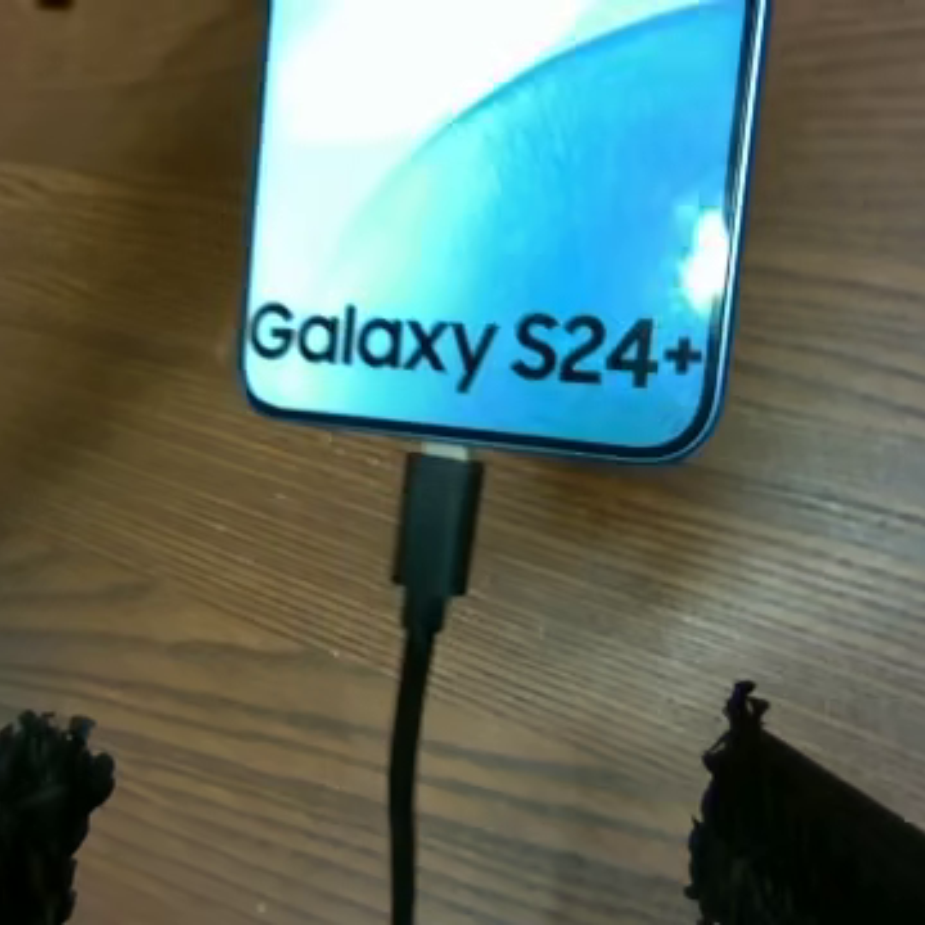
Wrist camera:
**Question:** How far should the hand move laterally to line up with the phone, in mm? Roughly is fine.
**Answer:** 13 millimetres to the right

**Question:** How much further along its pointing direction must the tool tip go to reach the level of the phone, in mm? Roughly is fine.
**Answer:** 46 millimetres

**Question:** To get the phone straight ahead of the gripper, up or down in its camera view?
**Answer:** Up

